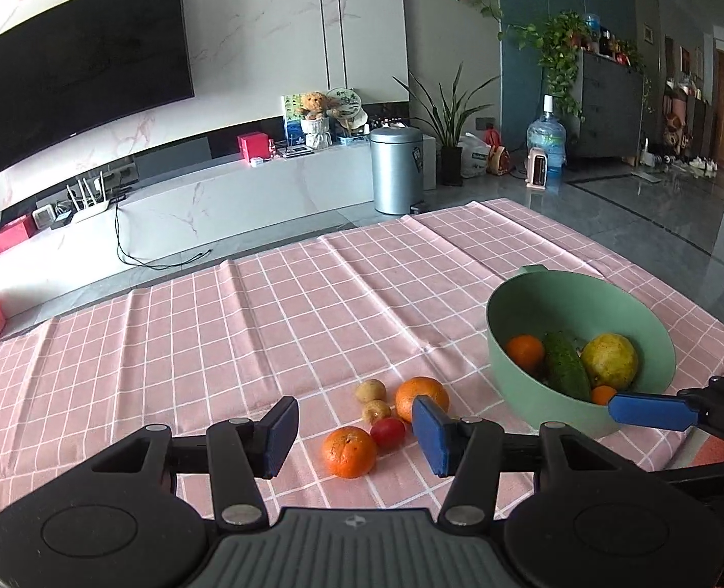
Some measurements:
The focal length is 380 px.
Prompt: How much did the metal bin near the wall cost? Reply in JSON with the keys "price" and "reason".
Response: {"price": null, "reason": "The photo doesn't show what the bin cost, so I can't tell."}

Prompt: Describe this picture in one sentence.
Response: Black gripper fingers reach over a table with a pink checked cloth, where some fruit lies beside a green bowl holding more produce, with a living area behind.

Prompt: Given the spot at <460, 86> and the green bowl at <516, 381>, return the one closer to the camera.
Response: the green bowl at <516, 381>

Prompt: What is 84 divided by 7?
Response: 84 divided by 7 is 12.

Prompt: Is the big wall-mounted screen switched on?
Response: No, it's dark.

